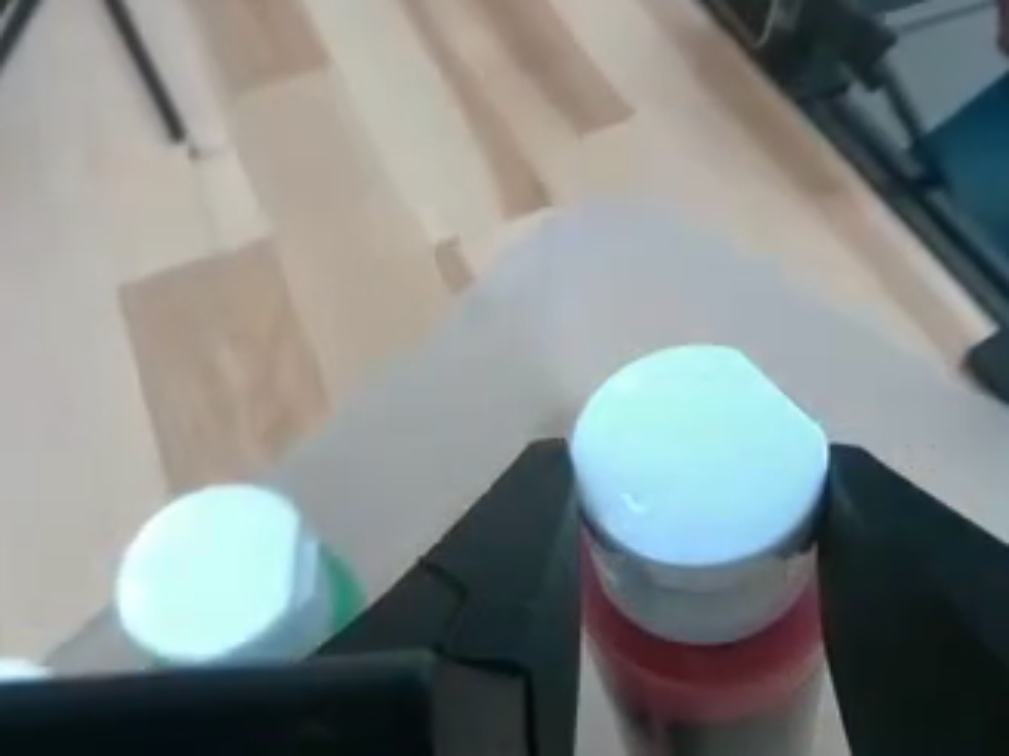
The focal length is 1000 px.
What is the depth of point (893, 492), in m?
0.09
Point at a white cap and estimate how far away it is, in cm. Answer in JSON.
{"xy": [223, 597], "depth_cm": 13.5}
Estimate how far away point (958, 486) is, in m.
0.27
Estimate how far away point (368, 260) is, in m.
0.31
